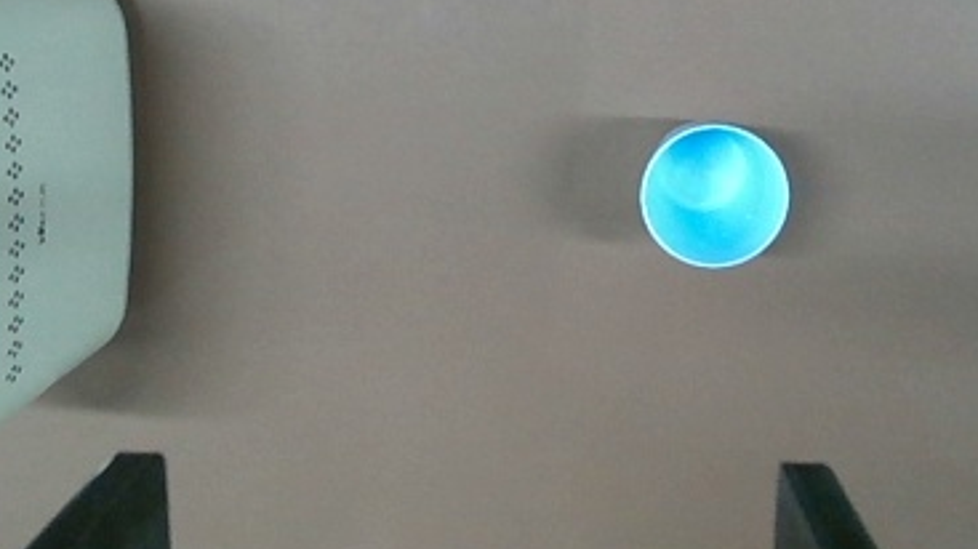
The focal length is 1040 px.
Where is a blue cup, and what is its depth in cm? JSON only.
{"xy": [718, 190], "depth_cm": 61.5}
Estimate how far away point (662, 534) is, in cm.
66.6
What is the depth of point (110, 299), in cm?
62.3
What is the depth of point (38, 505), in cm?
69.3
